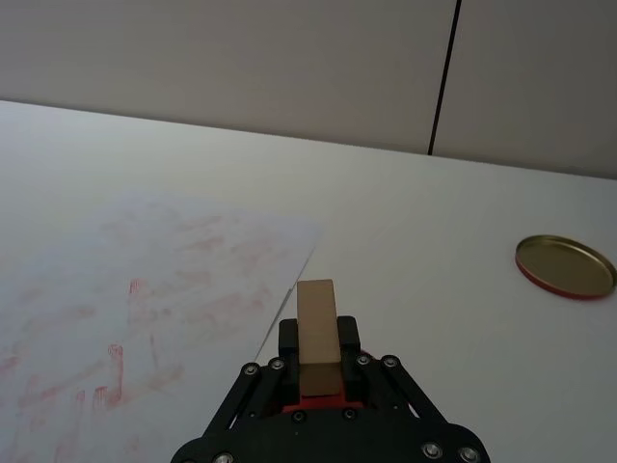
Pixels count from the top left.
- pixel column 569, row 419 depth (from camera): 194 millimetres
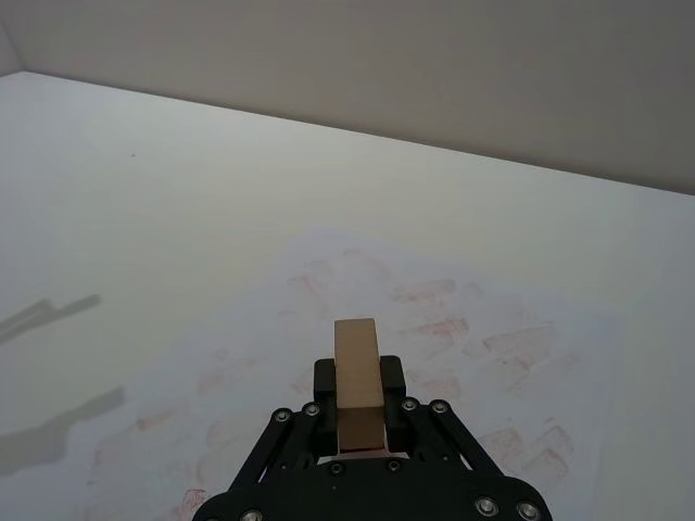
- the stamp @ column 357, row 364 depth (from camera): 168 millimetres
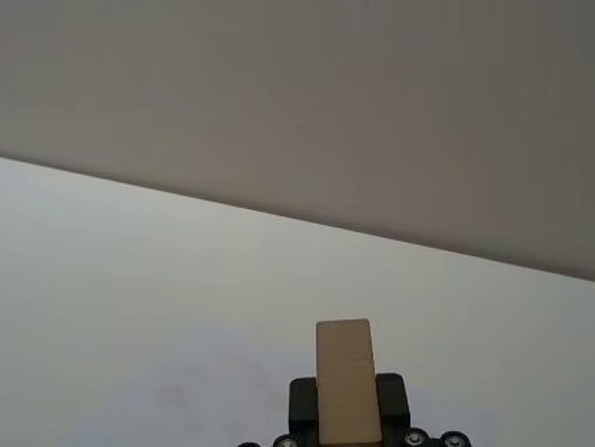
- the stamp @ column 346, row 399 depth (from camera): 162 millimetres
